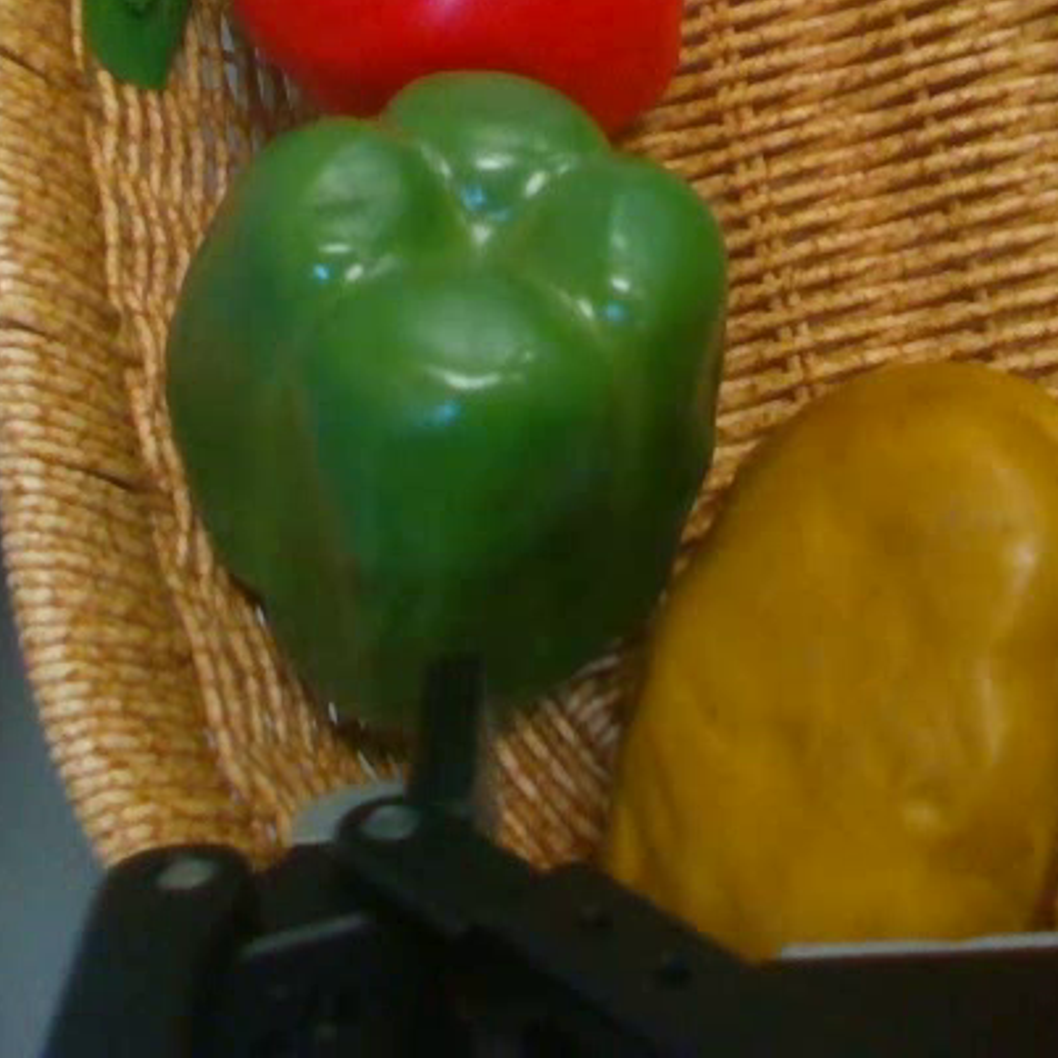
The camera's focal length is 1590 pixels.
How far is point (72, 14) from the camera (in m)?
0.259
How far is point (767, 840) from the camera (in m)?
0.195
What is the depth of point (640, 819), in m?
0.206
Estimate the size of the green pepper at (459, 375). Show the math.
True size ≈ 8.2 cm
Opposite edges: (363, 121), (573, 672)
Apparent size = √((573 − 363)² + (672 − 121)²) = 590 px
